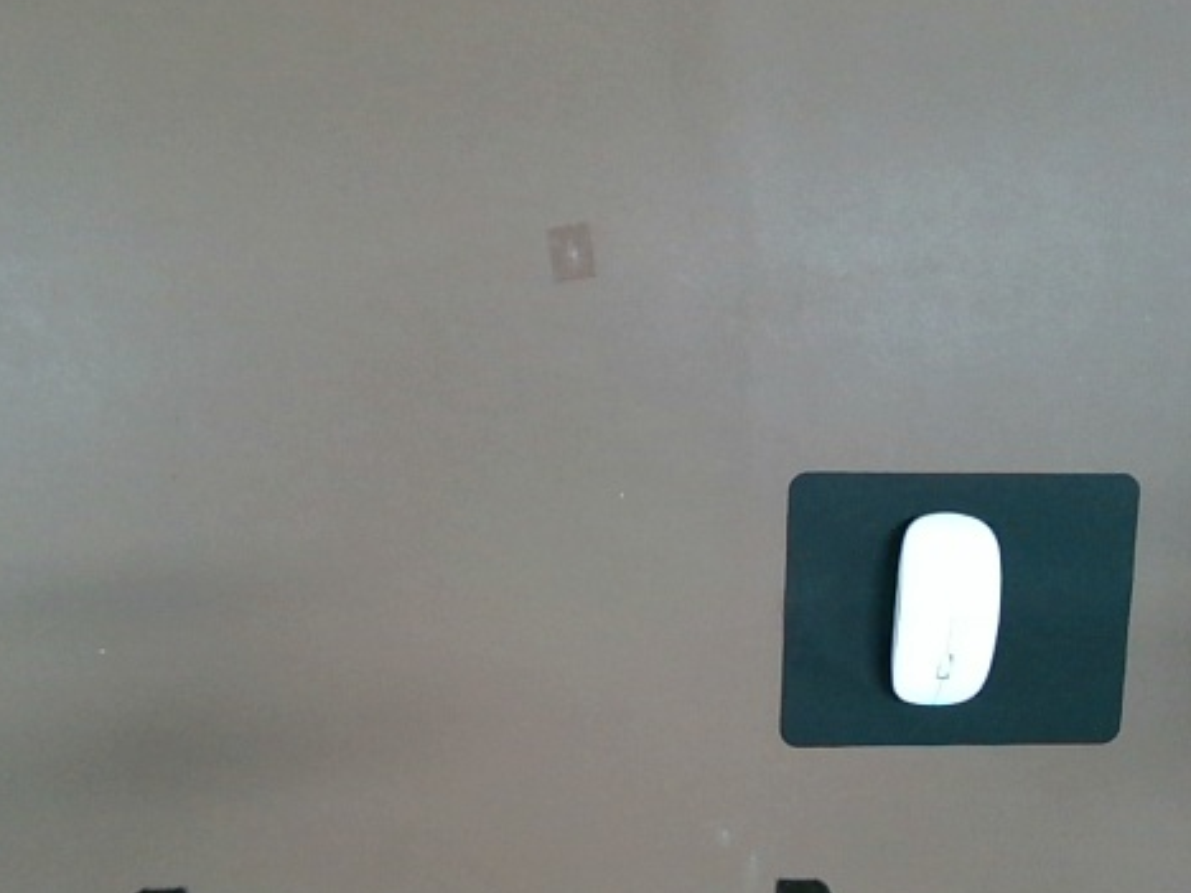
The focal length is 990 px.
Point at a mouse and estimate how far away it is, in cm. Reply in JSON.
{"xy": [945, 609], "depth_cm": 56.2}
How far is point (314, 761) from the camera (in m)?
0.576
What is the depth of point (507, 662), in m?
0.572
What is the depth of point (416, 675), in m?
0.571
